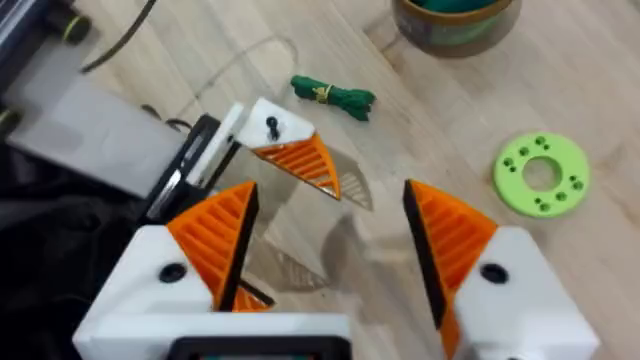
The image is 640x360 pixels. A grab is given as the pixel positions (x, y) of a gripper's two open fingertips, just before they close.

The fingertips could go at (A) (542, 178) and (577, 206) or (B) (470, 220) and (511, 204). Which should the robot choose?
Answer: A

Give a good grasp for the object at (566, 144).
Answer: [[530, 231], [531, 170]]

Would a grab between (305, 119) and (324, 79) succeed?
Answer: No

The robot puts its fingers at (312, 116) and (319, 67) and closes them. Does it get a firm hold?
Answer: Yes

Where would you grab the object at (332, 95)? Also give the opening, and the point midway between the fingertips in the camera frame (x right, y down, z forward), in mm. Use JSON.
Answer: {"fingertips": [[328, 113], [338, 80]], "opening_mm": 42, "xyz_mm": [11, -96, 452]}

